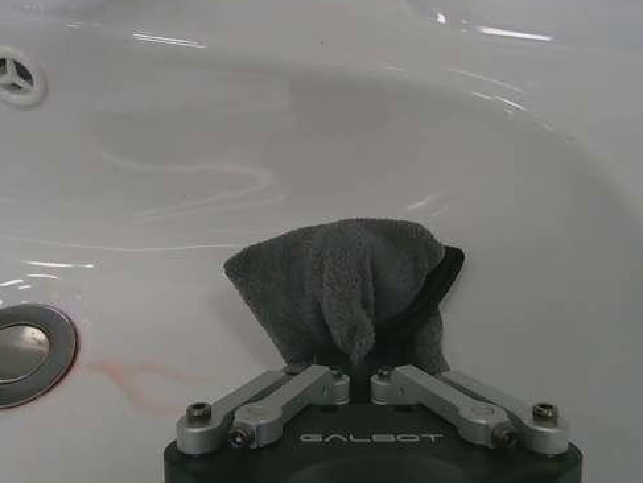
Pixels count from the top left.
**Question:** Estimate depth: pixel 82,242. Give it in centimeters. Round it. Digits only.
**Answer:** 28

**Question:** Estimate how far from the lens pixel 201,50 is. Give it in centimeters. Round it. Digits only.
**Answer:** 22

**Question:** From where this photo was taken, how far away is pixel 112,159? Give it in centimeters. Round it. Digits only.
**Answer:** 26

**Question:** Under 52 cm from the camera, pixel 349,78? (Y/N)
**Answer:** Y

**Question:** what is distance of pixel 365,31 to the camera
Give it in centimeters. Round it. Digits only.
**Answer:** 24

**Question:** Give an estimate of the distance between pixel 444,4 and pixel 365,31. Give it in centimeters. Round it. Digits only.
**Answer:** 4

